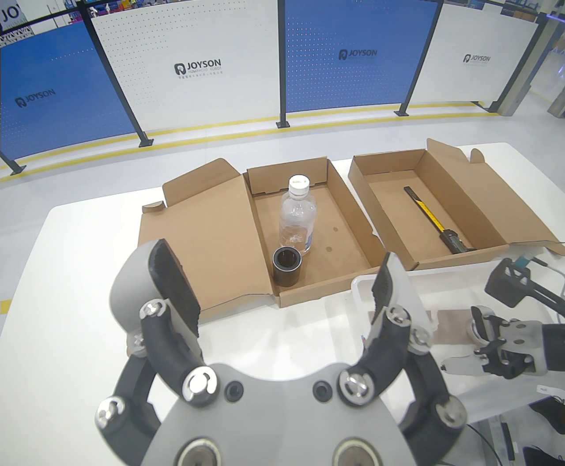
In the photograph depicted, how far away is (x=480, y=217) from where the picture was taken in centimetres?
42.9

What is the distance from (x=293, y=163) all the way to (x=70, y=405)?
627 millimetres

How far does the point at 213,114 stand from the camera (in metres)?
2.164

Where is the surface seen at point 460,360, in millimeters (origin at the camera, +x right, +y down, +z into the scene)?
(242, 157, 263)

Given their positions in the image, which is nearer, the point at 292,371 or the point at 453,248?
the point at 292,371

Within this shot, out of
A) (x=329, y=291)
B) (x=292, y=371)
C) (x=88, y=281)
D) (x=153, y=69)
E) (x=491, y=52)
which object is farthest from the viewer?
(x=491, y=52)

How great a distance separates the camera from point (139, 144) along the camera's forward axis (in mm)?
2170

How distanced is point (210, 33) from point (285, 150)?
3.698ft

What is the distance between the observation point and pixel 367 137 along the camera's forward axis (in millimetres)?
2182

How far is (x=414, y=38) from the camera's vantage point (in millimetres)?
1867

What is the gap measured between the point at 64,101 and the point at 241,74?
165.2 cm

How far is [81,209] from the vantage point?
1.762ft

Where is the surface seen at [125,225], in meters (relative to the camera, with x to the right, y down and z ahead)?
(-0.376, -0.042, 0.505)

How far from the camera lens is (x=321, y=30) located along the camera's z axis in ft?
5.707

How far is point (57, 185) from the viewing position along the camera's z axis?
188.8 cm

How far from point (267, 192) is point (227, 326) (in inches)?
13.10

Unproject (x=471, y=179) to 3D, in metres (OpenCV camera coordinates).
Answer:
(0.497, -0.162, 0.516)

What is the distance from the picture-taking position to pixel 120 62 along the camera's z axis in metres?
1.648

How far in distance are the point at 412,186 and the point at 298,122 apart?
6.937 ft

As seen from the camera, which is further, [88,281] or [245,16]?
[245,16]

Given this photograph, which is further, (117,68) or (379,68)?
(379,68)

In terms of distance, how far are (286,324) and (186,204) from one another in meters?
0.357

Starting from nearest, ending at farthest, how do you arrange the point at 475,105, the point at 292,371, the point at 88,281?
the point at 292,371 → the point at 88,281 → the point at 475,105
